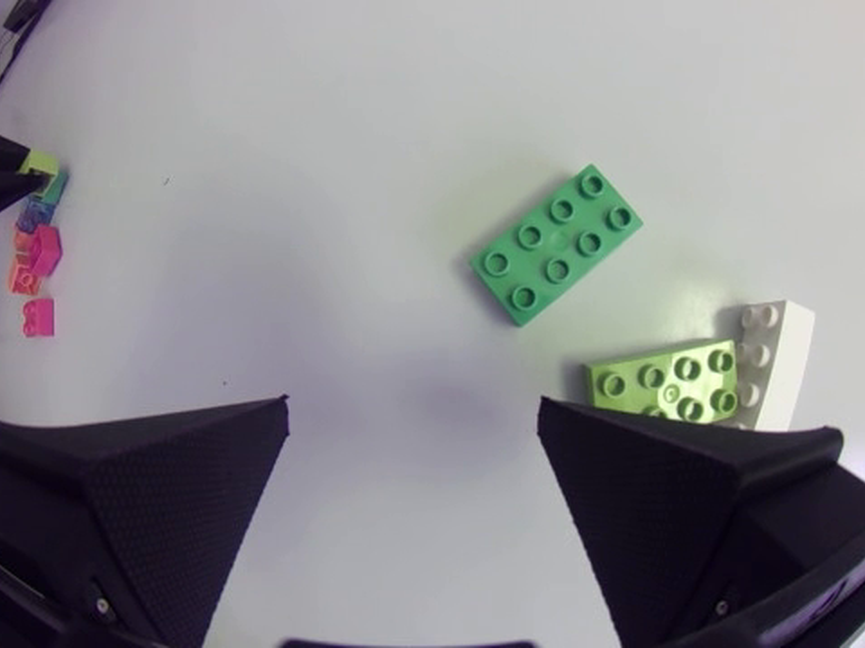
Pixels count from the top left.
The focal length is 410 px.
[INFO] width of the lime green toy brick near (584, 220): 30 mm.
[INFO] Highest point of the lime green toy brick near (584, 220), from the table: 22 mm.
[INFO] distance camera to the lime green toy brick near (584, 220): 142 mm.
